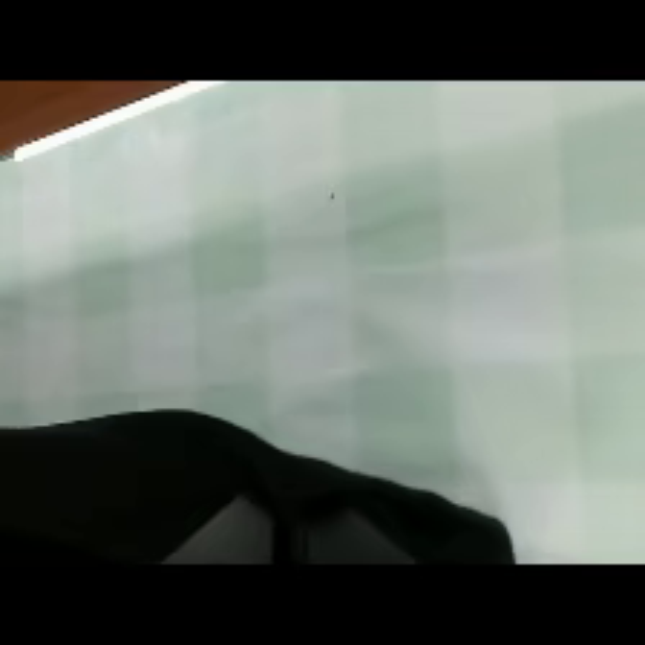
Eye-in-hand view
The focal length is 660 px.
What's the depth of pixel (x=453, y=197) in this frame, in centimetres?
Approximately 24.6 cm

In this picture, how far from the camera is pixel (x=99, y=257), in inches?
Approximately 13.6 in

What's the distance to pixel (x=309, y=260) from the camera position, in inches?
Approximately 10.9 in

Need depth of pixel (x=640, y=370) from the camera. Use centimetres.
Approximately 21.3 cm

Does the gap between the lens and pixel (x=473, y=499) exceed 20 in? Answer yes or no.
No

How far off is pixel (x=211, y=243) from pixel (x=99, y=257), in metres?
Approximately 0.075 m

